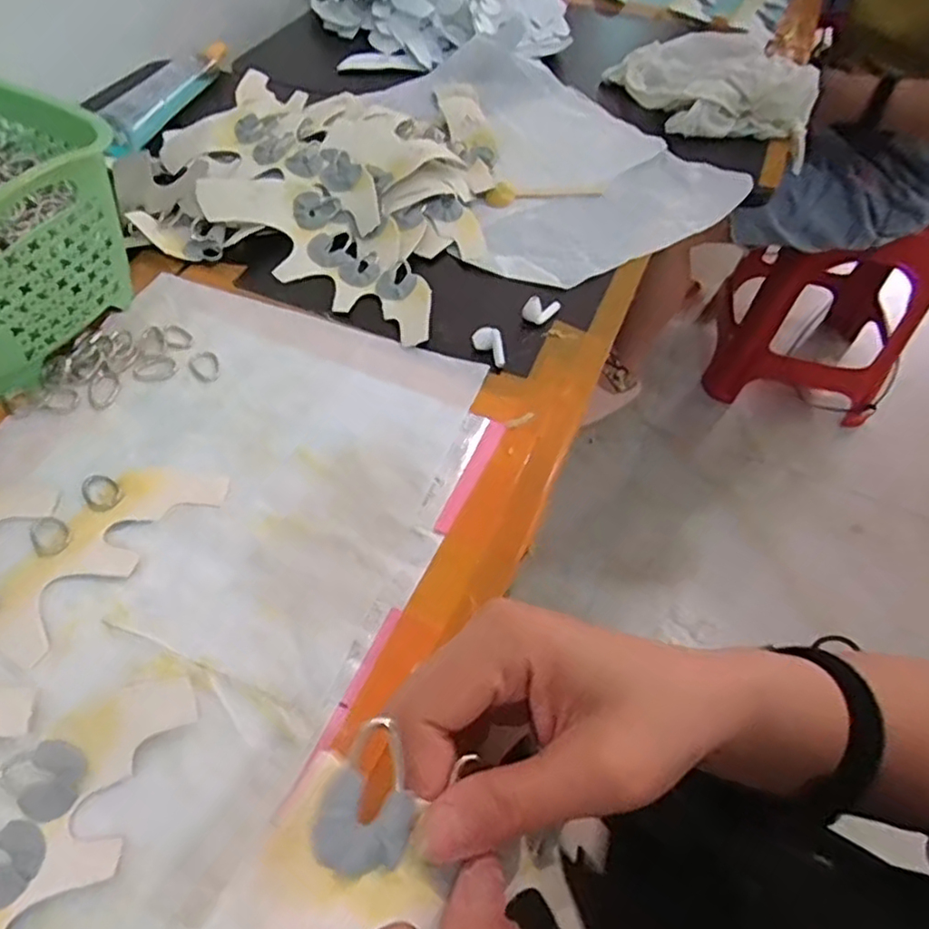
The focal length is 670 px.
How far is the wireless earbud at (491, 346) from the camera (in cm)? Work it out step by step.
Edges: (497, 328), (497, 369)
Real size ≈ 2.9 cm
Size in pixels = 369 - 328 = 41 px
Distance = focal length * real size / size in pixels = 670 * 2.9 / 41 = 47.4 cm
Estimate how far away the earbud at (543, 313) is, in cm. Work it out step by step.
Edges: (524, 303), (555, 314)
Real size ≈ 2.4 cm
Size in pixels = sqrt((555 - 524)^2 + (314 - 303)^2) = 33 px
Distance = focal length * real size / size in pixels = 670 * 2.4 / 33 = 48.7 cm
